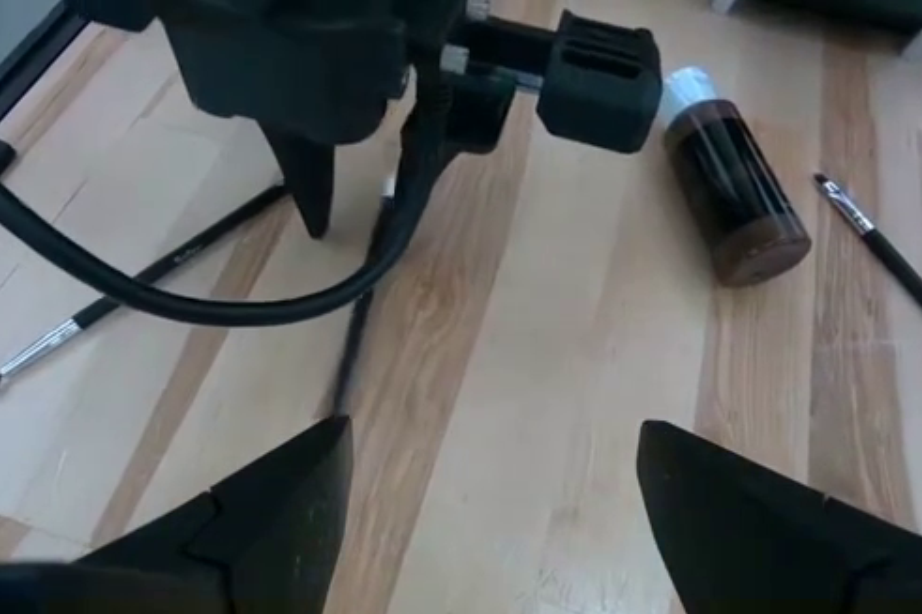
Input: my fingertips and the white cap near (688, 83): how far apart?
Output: 229 mm
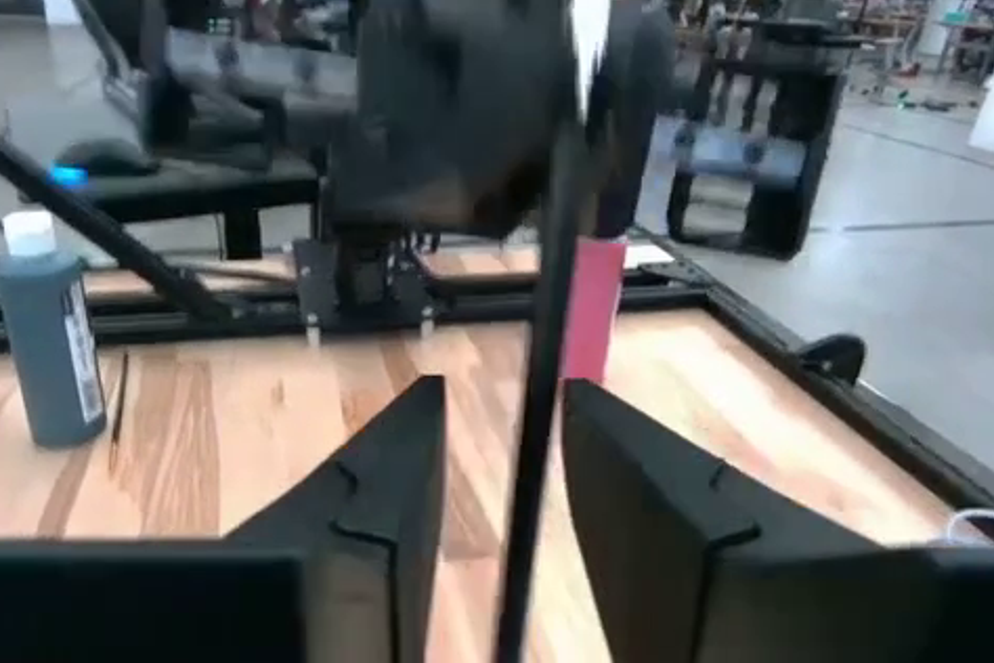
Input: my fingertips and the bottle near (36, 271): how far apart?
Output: 414 mm
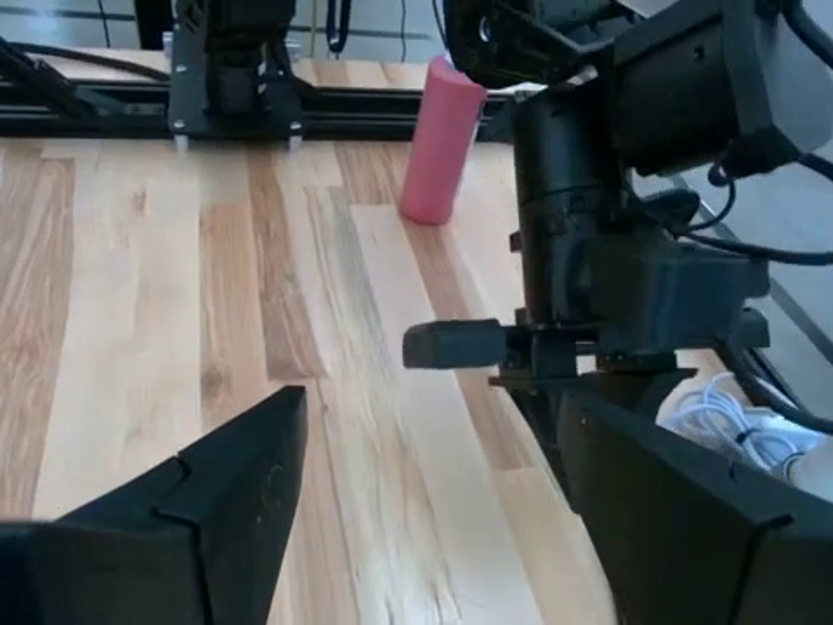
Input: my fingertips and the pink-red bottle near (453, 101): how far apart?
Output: 367 mm
